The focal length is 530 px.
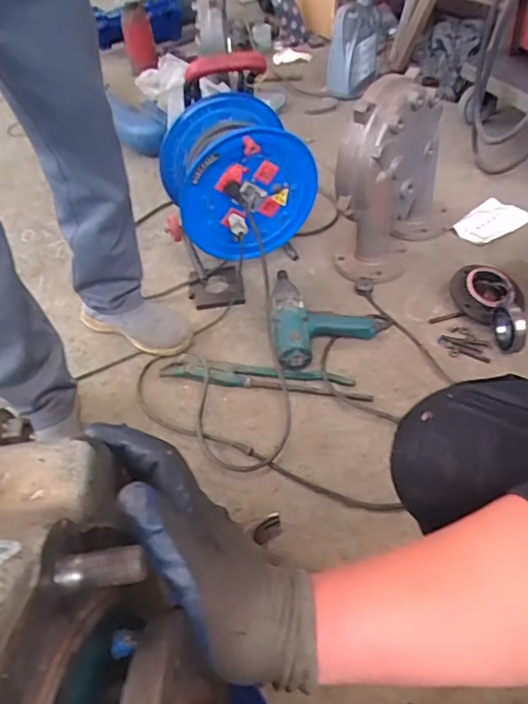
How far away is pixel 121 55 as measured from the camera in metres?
2.406

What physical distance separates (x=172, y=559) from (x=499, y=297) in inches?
41.01

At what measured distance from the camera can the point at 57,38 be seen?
0.725 meters

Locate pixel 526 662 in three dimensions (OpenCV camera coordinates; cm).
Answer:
(15.2, 18.0, 30.9)

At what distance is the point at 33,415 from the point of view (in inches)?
35.53

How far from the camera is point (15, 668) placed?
18.5 centimetres

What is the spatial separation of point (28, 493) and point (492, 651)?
0.276 m

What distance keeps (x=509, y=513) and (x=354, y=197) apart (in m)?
0.895

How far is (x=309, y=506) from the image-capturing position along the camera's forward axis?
86.9cm

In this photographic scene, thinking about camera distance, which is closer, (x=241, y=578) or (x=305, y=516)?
(x=241, y=578)

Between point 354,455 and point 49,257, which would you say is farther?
point 49,257

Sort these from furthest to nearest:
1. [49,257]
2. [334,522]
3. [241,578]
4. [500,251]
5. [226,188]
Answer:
[49,257] > [500,251] > [226,188] > [334,522] > [241,578]

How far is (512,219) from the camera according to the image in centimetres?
137.0

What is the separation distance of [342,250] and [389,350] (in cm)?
34.5

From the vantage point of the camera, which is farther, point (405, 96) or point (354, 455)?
point (405, 96)

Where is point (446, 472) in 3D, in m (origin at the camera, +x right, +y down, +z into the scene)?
(0.148, 0.098, 0.433)

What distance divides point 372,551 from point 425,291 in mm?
619

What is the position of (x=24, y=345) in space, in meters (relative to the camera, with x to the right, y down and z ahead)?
(-0.380, -0.011, 0.849)

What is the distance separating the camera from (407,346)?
1086mm

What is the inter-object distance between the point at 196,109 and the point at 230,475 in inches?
29.90

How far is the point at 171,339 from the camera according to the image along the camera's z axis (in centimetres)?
110.6

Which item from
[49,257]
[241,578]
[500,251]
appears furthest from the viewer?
[49,257]

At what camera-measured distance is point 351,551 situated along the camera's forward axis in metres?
0.810
